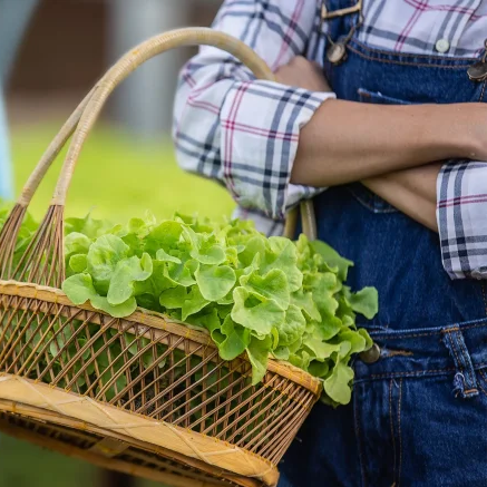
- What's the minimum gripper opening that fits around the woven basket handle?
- 24 centimeters
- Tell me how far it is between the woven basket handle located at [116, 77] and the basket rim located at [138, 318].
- 22 centimeters
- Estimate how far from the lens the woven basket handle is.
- 132 centimeters
